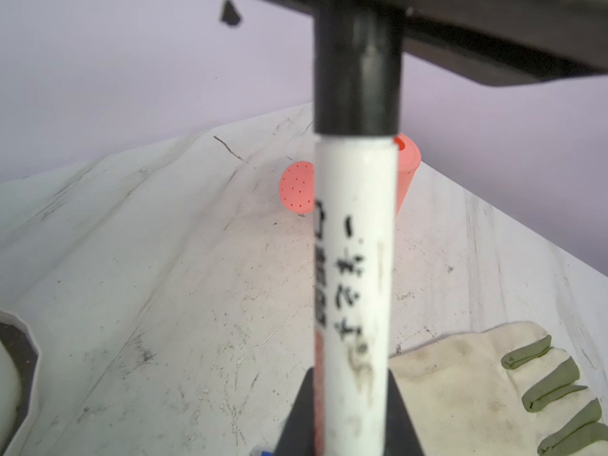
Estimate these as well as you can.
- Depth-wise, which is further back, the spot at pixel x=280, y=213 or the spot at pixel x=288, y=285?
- the spot at pixel x=280, y=213
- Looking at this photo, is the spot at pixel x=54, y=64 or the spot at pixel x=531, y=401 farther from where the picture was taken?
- the spot at pixel x=54, y=64
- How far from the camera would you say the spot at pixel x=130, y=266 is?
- 13.4 in
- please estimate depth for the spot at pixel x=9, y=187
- 15.2 in
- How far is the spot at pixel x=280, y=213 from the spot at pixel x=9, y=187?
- 11.1 in
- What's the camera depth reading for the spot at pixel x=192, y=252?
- 14.1 in
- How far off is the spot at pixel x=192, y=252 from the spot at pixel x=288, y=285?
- 4.2 in
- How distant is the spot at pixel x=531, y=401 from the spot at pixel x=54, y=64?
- 22.1 in
